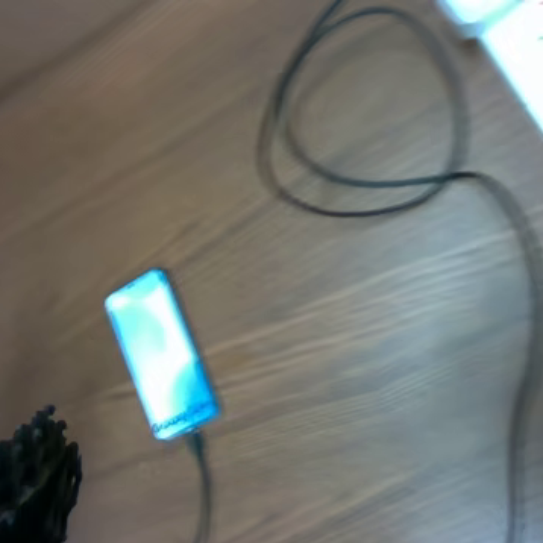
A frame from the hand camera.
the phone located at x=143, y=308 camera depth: 492 millimeters
